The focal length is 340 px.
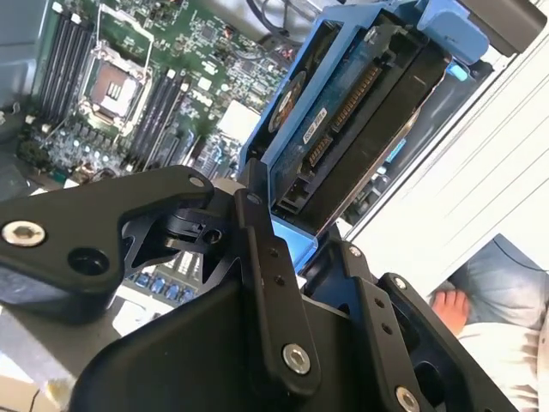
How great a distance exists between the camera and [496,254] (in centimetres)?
83.5

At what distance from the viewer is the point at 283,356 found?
6.3 cm

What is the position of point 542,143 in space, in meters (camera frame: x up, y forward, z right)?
(0.086, 0.470, 0.376)

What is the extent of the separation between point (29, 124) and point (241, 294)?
1.655 ft

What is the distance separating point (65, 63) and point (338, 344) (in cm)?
47.9

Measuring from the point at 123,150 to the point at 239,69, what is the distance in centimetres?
19.7

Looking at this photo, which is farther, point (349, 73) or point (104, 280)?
point (349, 73)

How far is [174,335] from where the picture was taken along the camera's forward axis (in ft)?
0.213

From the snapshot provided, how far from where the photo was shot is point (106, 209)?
0.259ft

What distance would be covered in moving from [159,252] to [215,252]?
0.017 meters

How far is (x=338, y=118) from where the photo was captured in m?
0.119

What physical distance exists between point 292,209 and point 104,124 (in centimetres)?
41.0

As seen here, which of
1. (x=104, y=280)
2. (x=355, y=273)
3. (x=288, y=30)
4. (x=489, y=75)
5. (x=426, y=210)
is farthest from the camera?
(x=426, y=210)

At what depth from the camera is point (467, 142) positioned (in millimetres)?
473

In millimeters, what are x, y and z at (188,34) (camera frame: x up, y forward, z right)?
(201, 397, -101)

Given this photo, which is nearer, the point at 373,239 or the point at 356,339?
the point at 356,339

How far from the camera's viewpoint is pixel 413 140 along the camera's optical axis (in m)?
0.332

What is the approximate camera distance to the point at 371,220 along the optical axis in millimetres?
342

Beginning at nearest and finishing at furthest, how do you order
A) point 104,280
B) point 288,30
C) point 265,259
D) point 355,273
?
1. point 104,280
2. point 265,259
3. point 355,273
4. point 288,30

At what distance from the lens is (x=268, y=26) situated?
38.5cm

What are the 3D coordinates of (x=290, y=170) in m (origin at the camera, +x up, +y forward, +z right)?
(0.014, 0.135, 0.007)

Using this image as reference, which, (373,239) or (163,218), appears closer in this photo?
(163,218)

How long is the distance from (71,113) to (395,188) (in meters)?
0.415
